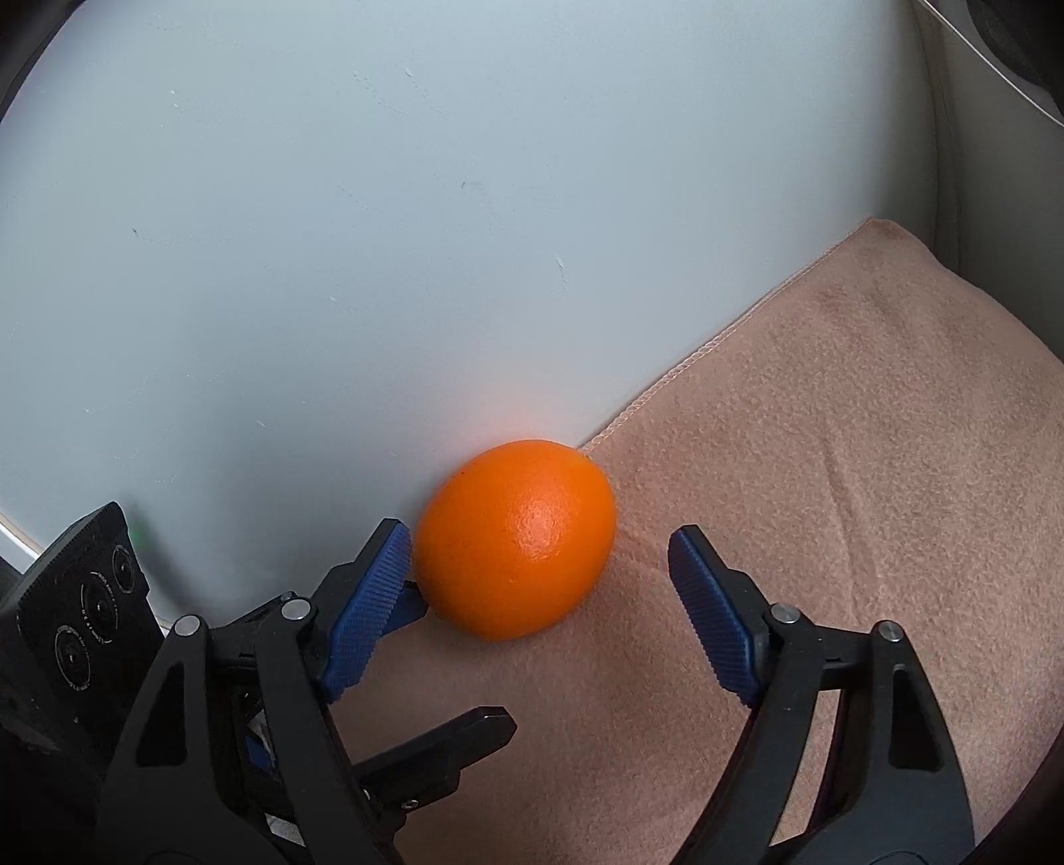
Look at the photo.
**Question:** To grasp the orange, what opening width is needed (m)? Roughly is fine.
**Answer:** 0.06 meters.

**Question:** The orange is how far from the camera (m)? Roughly is fine.
**Answer:** 0.12 meters.

**Question:** Give me the range from the camera to the peach cloth. Answer in m. Roughly is fine.
**Answer:** 0.11 meters.

